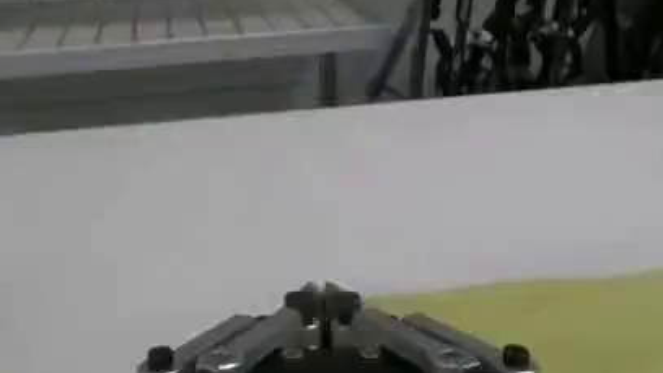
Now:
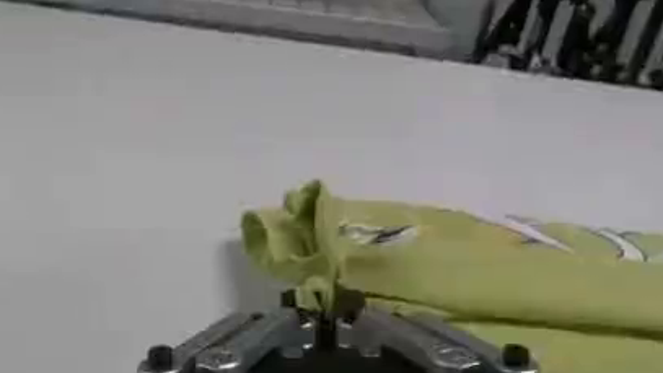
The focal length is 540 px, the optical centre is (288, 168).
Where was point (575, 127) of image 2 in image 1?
[644, 178]
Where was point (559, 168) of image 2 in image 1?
out of view
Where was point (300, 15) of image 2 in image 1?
[208, 42]
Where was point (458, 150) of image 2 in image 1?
[556, 287]
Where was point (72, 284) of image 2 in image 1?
out of view
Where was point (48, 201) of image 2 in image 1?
out of view
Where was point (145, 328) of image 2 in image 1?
out of view
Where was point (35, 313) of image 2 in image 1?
out of view
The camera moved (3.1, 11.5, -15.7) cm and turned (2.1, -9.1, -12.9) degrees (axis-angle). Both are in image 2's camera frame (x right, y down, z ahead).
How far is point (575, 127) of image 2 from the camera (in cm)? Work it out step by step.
Same point in image 1: (644, 178)
Lens distortion: small
Corrected for the turn = (644, 178) rotated by (-2.1, 9.1, 12.9) degrees = (768, 301)
Disparity in x = 768 - 575 = 193 px
Pixels from centre = 768 - 288 = 480 px
Depth = (focal length * move right - pixels from centre * move ahead) / disparity = (540 * 3.1 - 480 * (-15.7)) / 193 = (1674 - (-7536)) / 193 = 9210 / 193 = 47.7 cm
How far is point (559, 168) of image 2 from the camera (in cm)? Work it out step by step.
Same point in image 1: out of view, so can't triangulate
Depth by eye: about 39.3 cm
